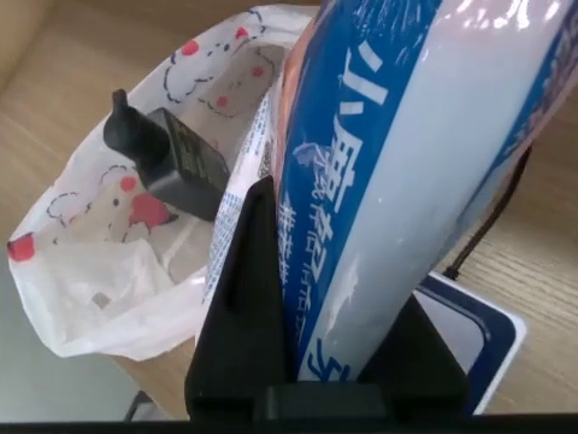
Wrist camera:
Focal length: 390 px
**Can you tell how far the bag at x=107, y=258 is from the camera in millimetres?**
Somewhere near 340 mm.

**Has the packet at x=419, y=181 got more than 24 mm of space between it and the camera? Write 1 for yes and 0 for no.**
1

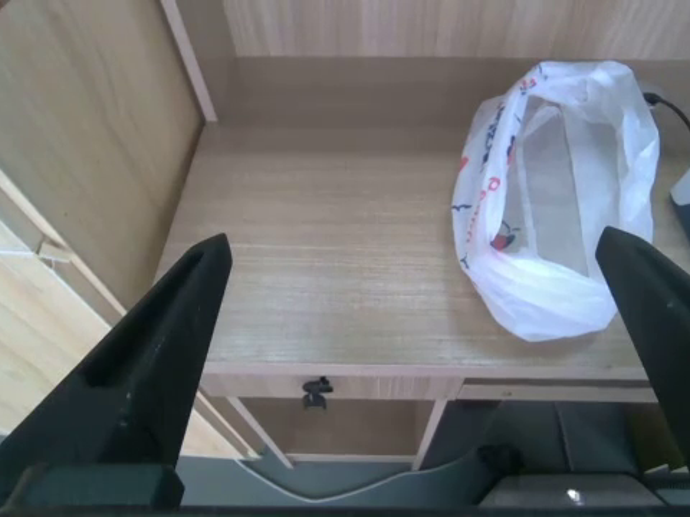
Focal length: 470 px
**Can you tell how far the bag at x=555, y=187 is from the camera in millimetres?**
Somewhere near 538 mm.

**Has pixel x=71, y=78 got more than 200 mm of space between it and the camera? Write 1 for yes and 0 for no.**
1

